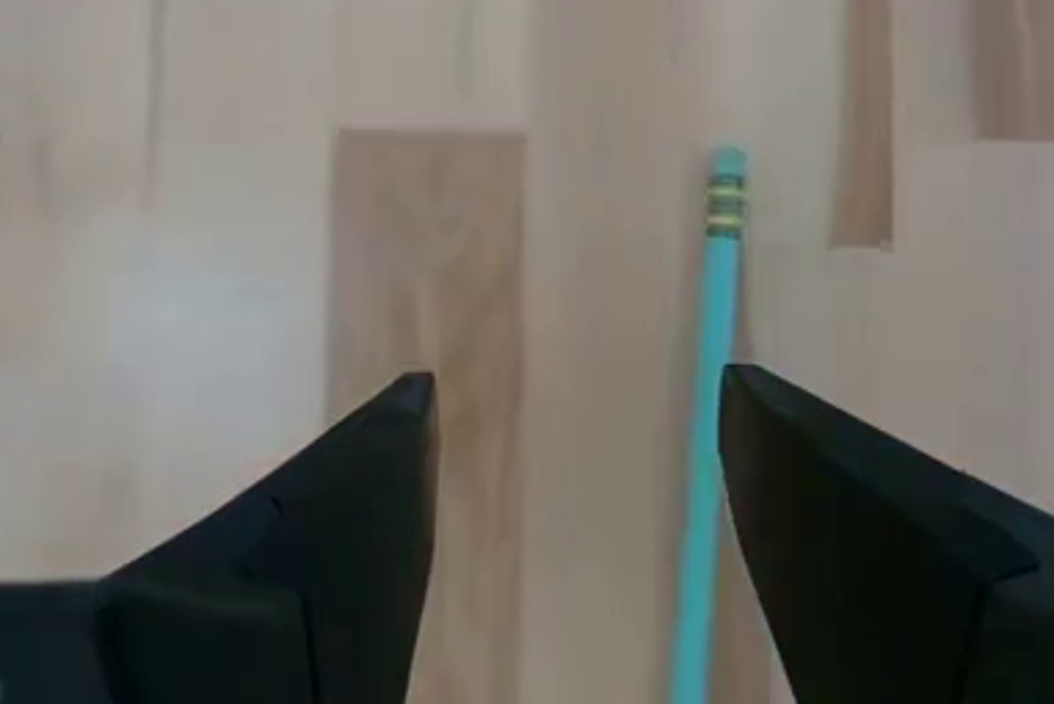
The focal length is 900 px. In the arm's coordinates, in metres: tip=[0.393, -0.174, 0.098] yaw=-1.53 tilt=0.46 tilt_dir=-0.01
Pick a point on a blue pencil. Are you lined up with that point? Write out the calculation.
Blue pencil: pixel (732, 186)
Going straight down, the gripper lands at: (528, 382)
Error right in the picture ≈ 0.047 m
Error up in the picture ≈ 0.044 m
Picture right, in the arm's axes = (cos(yaw), sin(yaw)) = (cos(-1.53), sin(-1.53)) = (0.041, -0.999)
Picture up, in the arm's axes = (-sin(yaw), cos(yaw)) = (0.999, 0.041)
Move = error right × picture right + error up × picture up = 0.047 × (0.041, -0.999) + 0.044 × (0.999, 0.041) = (0.046, -0.045) m
Goal = tip + move = (0.393, -0.174) + (0.046, -0.045) = (0.439, -0.219) m
Length of the move = √(0.046² + (-0.045)²) = 0.064 m
Lined up (within 0.02 m)? 0.064 ≥ 0.02, so no
